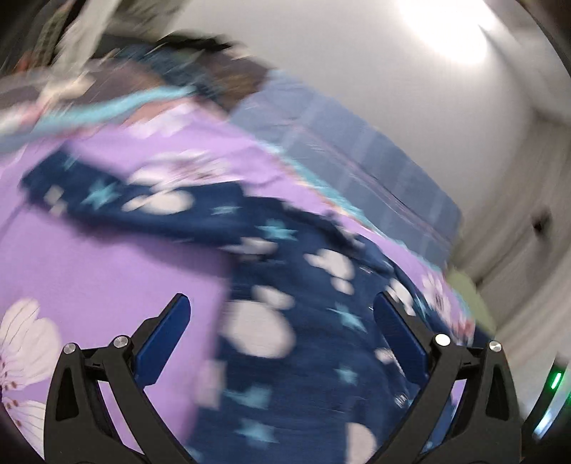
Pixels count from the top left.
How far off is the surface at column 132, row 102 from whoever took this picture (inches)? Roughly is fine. 15 in
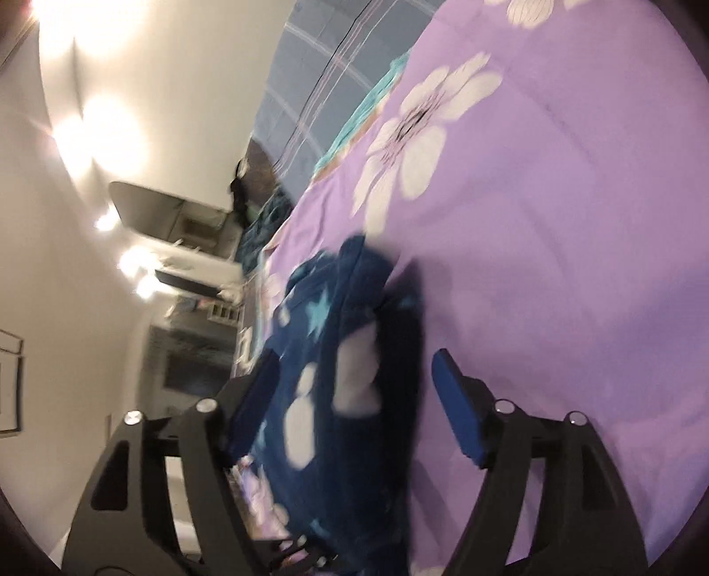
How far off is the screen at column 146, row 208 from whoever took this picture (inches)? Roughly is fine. 106 in
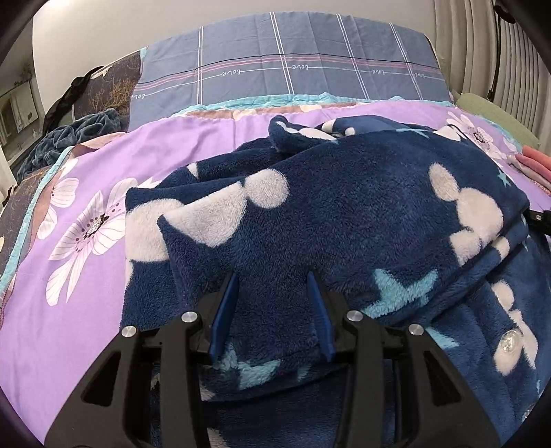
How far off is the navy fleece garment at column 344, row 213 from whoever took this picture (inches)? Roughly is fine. 4 in
